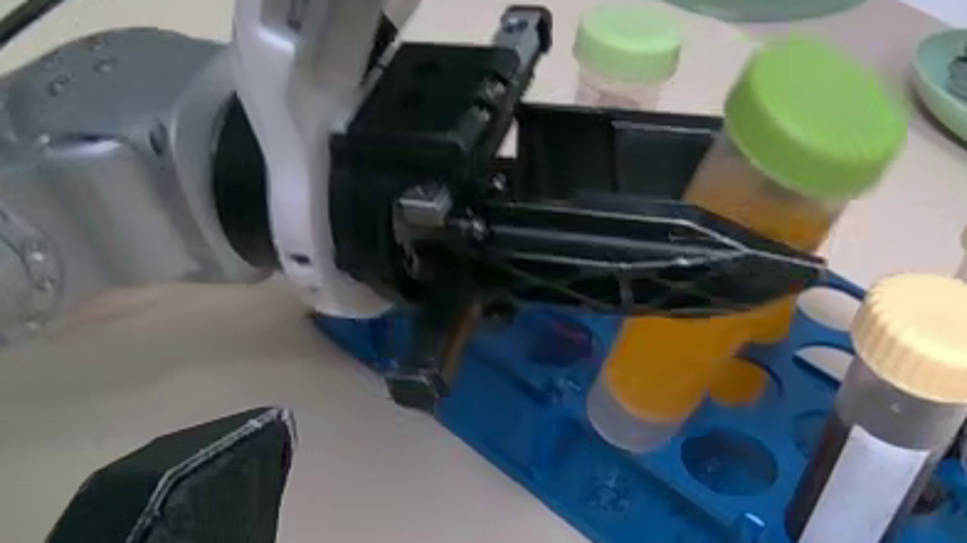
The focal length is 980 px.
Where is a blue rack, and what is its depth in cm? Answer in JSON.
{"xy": [687, 514], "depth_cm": 27.6}
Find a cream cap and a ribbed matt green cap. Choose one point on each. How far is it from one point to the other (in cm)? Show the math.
Cream cap: pixel (928, 334), depth ~ 20.3 cm
Ribbed matt green cap: pixel (812, 119), depth ~ 19.8 cm
Offset in the image plane ~ 5.1 cm
Depth offset = 20.3 - 19.8 = 0.5 cm
Distance = sqrt(offset in the image plane**2 + depth offset**2) = sqrt(5.1**2 + 0.5**2) = 5.1 cm
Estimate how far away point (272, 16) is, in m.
0.184
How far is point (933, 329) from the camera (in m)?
0.204
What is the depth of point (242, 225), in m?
0.236
